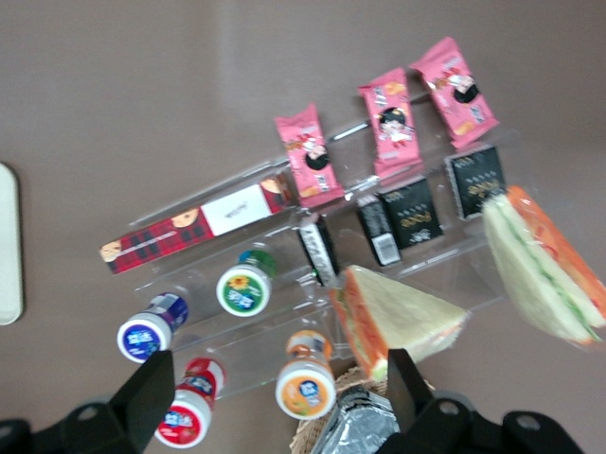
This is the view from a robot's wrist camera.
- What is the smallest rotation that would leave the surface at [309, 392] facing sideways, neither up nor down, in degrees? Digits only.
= 89
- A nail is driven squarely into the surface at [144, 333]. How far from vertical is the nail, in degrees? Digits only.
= 4
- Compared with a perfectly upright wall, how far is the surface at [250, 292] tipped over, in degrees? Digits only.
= 89
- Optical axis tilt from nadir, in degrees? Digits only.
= 12
